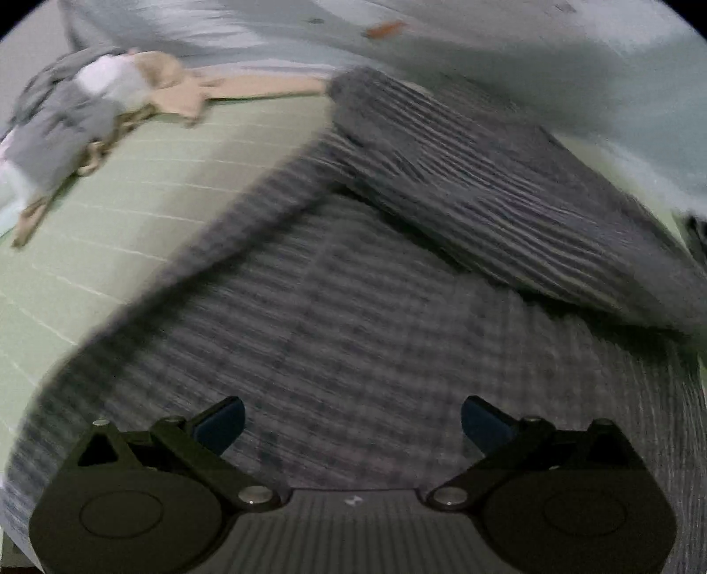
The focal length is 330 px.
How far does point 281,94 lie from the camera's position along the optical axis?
1.329 feet

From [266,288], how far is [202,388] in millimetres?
76

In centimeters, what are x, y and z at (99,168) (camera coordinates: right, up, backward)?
(-34.3, 19.7, -30.7)

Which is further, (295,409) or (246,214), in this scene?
(246,214)

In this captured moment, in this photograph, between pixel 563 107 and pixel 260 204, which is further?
pixel 563 107

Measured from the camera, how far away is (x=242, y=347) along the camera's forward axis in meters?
0.188

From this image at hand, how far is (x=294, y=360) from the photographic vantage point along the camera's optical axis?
18.6 cm

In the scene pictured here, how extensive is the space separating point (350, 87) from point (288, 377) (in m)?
0.284

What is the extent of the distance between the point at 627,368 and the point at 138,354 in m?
0.363

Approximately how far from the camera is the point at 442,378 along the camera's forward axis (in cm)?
18.0

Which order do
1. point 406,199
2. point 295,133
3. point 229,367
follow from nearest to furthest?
1. point 229,367
2. point 406,199
3. point 295,133

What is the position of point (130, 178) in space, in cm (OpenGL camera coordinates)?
(-26.1, 15.8, -29.2)

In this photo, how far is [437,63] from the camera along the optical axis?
38.9cm

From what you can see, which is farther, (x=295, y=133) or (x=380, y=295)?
(x=295, y=133)

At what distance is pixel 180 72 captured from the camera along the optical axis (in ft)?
1.292

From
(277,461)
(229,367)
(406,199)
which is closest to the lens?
(277,461)

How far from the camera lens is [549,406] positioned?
0.174 meters

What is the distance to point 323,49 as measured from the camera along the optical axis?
0.428m

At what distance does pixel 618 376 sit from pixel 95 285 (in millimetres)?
427

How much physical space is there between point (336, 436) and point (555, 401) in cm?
13.9

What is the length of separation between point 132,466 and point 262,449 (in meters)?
0.103

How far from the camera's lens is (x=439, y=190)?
0.229 m

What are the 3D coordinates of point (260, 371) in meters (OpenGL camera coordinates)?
(-0.053, -0.033, -0.179)
